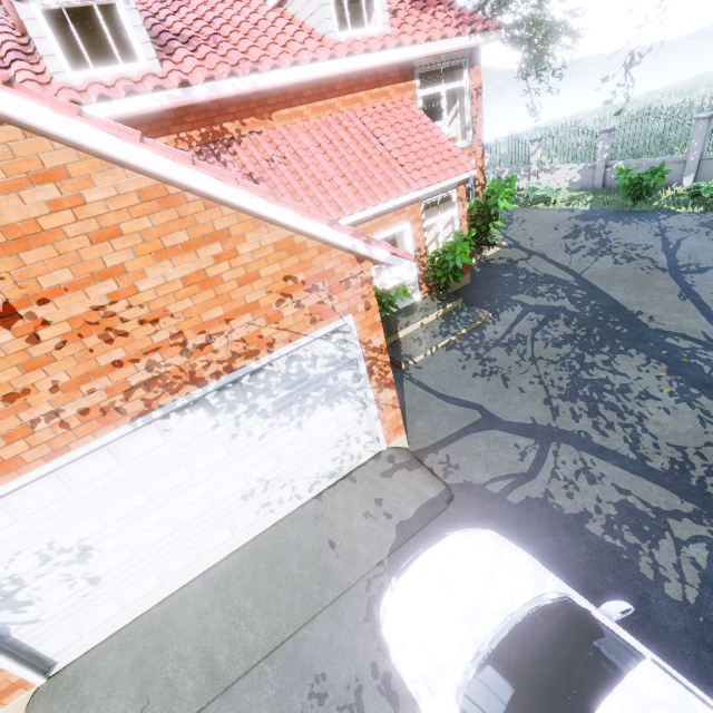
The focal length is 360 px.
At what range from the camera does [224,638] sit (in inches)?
171

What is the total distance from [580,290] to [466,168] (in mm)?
4462

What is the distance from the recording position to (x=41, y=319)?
3043mm

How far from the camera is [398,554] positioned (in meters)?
4.84

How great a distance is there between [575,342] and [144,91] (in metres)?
10.1

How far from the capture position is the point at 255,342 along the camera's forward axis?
414cm

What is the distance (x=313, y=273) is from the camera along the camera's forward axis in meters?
4.22

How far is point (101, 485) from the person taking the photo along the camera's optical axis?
12.8ft

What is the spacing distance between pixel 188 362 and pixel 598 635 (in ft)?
15.0

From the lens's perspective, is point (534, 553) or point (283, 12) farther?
point (283, 12)

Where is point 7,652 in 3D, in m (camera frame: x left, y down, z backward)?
(3.87, 3.28, -3.95)

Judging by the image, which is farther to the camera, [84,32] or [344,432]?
[84,32]

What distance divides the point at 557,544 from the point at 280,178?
8.64m

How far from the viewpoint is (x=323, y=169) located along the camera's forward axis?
8.59 metres

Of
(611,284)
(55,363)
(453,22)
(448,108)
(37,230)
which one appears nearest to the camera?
(37,230)

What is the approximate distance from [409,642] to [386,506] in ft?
6.67

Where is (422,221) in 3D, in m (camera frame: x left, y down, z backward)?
(-1.78, -3.64, -9.59)

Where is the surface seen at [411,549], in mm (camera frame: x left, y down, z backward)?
(-751, 2633, -4855)

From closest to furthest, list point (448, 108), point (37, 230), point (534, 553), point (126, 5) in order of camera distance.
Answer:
1. point (37, 230)
2. point (534, 553)
3. point (126, 5)
4. point (448, 108)

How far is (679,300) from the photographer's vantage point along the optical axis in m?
8.17

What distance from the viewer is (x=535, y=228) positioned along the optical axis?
563 inches

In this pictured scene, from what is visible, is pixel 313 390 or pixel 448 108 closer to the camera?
pixel 313 390

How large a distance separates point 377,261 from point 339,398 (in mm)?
2022
